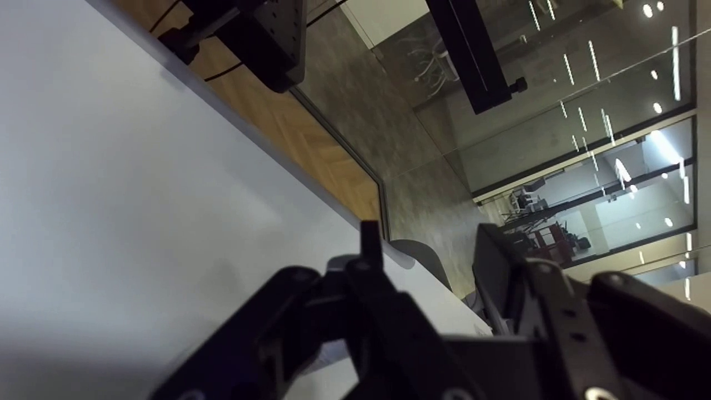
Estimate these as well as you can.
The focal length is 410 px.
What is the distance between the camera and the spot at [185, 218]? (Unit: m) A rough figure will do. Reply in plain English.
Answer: I'd estimate 0.24 m.
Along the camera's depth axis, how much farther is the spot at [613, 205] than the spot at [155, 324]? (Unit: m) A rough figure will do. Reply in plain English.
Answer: Around 5.09 m deeper.
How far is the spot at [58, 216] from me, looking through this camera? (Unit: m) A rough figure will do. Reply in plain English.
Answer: The depth is 0.18 m.
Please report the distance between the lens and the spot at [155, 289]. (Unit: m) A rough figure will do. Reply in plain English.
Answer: 0.21 m from the camera.
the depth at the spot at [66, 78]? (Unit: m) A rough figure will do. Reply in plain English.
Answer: The camera is 0.21 m from the spot at [66, 78].
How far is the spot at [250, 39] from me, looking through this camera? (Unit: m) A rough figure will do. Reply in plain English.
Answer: Depth: 0.37 m.
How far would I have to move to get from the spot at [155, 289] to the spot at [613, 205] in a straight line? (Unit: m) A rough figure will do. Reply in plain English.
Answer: About 6.13 m apart.
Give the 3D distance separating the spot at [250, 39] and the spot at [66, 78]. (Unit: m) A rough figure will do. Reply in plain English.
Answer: Around 0.18 m, point to point.
